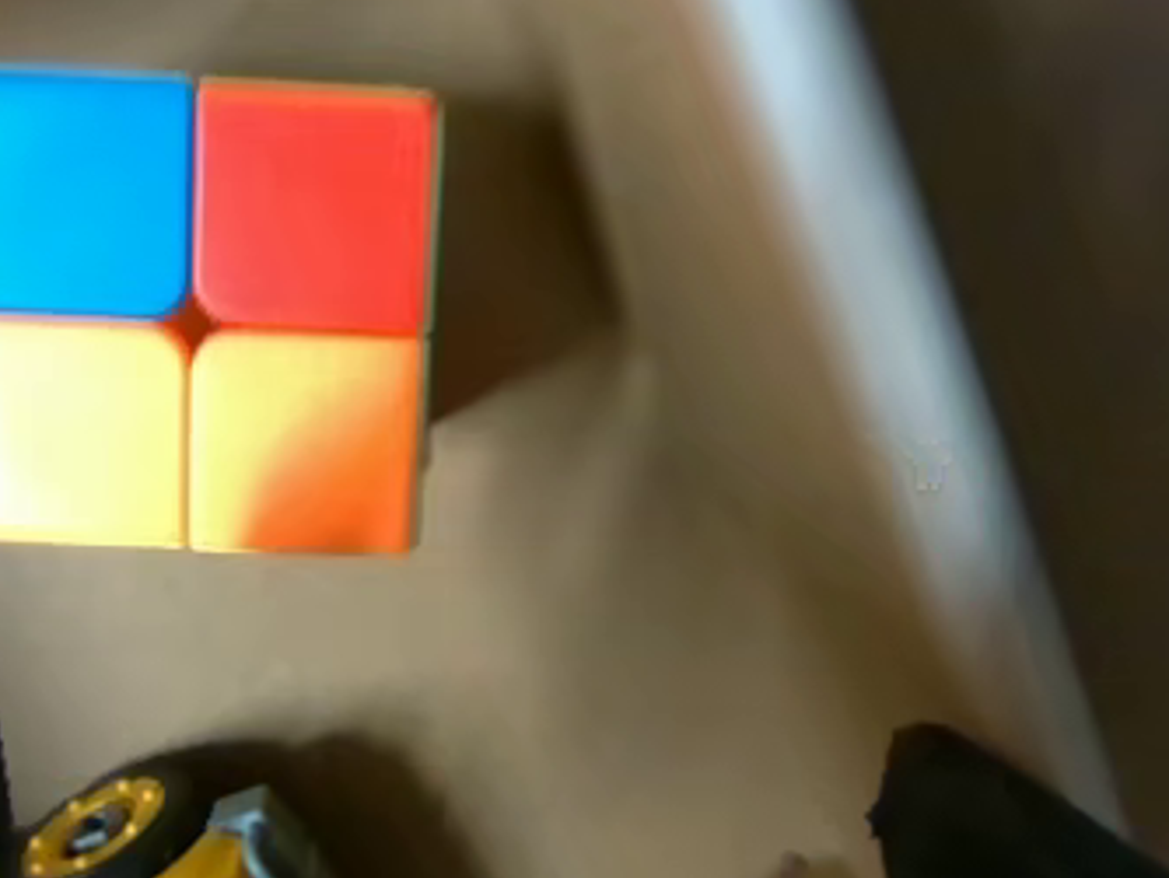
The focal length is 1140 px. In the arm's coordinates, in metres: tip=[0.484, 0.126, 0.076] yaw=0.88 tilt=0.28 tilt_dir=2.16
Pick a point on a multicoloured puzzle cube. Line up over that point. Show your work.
Multicoloured puzzle cube: pixel (201, 215)
Spot straight below the gripper: (392, 524)
Offset right in the image ≈ -0.020 m
Offset up in the image ≈ 0.048 m
Image right, in the arm's axes = (cos(yaw), sin(yaw)) = (cos(0.88), sin(0.88)) = (0.637, 0.771)
Image up, in the arm's axes = (-sin(yaw), cos(yaw)) = (-0.771, 0.637)
Move = offset right × image right + offset up × image up = -0.020 × (0.637, 0.771) + 0.048 × (-0.771, 0.637) = (-0.050, 0.015) m
New position = tip + move = (0.484, 0.126) + (-0.050, 0.015) = (0.434, 0.141) m
Distance to move = √((-0.050)² + 0.015²) = 0.052 m
Lined up to begin with (within 0.02 m)? 0.052 ≥ 0.02, so no
